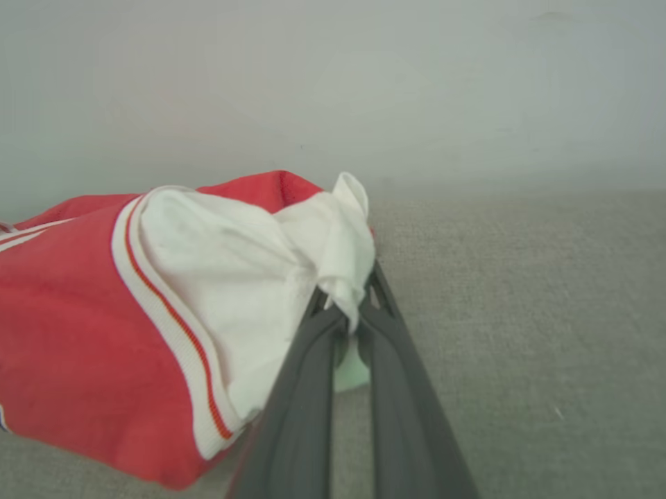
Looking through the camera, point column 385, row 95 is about 31.8 cm away.
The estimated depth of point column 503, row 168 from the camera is 36.3 cm.
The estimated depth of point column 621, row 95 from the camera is 29.4 cm.
